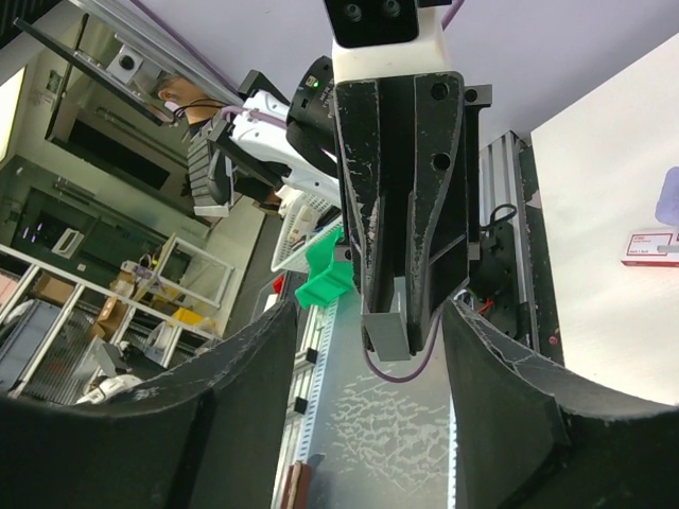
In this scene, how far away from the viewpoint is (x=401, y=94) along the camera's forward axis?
0.219 meters

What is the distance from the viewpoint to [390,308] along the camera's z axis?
0.589 feet

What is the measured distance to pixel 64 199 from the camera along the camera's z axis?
5126 millimetres

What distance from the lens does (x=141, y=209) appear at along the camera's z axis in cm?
538.7

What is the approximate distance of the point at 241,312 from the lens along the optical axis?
437.4cm

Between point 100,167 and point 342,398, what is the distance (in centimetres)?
523.1

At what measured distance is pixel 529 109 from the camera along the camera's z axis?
2.523 ft

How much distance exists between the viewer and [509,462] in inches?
2.92

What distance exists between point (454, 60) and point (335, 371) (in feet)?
1.949

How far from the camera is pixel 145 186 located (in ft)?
17.529

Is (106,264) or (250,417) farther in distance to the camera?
(106,264)

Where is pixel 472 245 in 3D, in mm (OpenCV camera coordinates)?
(69, -5, 232)

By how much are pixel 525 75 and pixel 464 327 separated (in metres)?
0.737

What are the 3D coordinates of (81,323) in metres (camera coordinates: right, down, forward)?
(-1.890, 0.512, 3.502)

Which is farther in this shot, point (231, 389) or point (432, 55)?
point (432, 55)

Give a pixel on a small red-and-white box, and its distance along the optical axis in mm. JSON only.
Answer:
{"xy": [658, 247], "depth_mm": 457}

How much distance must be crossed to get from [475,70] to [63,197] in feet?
17.801

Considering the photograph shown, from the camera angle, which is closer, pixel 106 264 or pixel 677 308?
pixel 677 308
